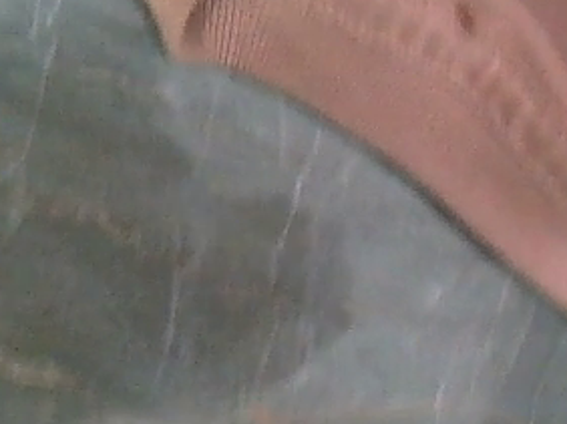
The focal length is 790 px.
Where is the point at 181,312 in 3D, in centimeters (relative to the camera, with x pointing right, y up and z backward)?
(-1.7, -1.7, -13.5)

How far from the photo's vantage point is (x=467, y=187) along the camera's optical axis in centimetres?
14.3

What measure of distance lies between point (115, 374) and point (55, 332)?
0.01m

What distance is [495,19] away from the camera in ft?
0.42

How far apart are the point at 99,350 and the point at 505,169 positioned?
3.05 inches

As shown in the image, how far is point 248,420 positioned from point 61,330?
0.119 ft

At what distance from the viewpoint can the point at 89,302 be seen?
131mm

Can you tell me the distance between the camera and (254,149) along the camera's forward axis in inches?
5.29

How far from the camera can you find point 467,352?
0.15 metres

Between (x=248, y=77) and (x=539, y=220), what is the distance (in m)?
0.06

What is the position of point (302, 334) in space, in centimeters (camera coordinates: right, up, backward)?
(0.4, -2.2, -14.1)

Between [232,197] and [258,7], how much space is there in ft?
0.10

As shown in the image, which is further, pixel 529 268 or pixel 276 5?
pixel 529 268

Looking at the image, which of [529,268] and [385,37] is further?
[529,268]

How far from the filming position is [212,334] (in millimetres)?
137

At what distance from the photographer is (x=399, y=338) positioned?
0.15 meters

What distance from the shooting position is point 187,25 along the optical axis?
124mm

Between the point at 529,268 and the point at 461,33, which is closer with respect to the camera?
the point at 461,33

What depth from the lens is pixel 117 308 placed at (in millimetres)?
132

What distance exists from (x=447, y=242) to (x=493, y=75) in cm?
3.3

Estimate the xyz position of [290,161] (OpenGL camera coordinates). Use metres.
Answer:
(0.001, 0.008, -0.136)
